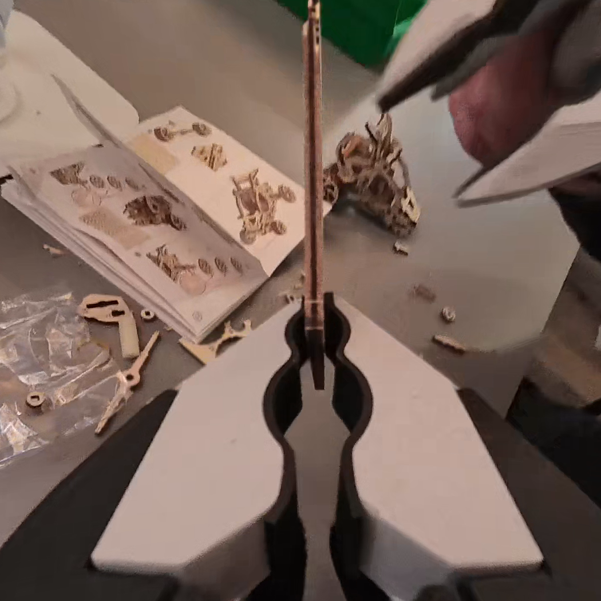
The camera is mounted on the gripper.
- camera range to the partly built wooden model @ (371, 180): 439 millimetres
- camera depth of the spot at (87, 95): 411 millimetres
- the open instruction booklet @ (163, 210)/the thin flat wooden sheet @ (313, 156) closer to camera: the thin flat wooden sheet
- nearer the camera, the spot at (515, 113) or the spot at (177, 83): the spot at (515, 113)
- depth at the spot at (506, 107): 188 millimetres
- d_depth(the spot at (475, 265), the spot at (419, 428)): 395 millimetres
